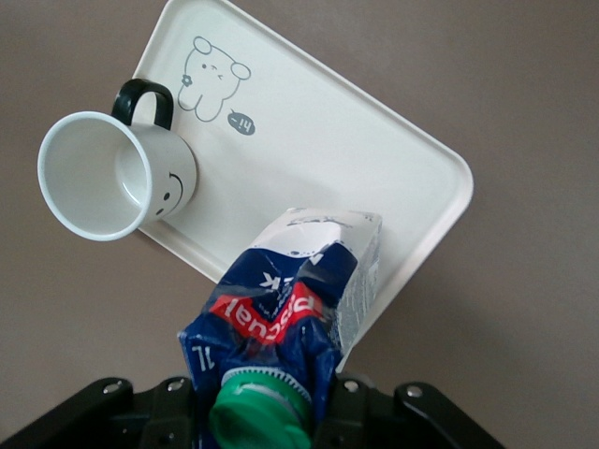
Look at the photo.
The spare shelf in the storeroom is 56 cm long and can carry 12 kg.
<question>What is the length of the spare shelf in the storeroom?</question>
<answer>The spare shelf is 56 cm long.</answer>
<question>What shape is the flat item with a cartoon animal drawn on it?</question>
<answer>Rectangle with rounded corners</answer>
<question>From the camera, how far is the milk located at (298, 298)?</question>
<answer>0.122 m</answer>
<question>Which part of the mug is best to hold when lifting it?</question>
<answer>Its black handle</answer>
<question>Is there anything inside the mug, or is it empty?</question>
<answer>The mug looks empty.</answer>
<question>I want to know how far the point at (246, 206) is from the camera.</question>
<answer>0.342 m</answer>
